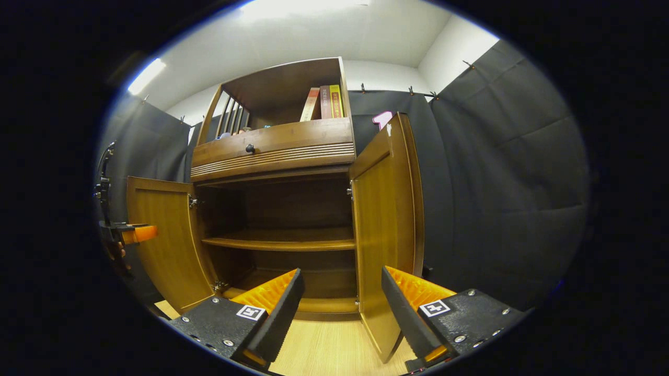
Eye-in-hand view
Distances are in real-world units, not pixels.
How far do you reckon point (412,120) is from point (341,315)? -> 1.282 m
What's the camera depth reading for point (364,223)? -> 0.341 m
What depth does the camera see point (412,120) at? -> 0.977 m
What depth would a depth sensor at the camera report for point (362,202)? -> 0.340 m
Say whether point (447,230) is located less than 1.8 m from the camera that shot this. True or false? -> true
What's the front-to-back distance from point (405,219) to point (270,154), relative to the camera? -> 0.271 m
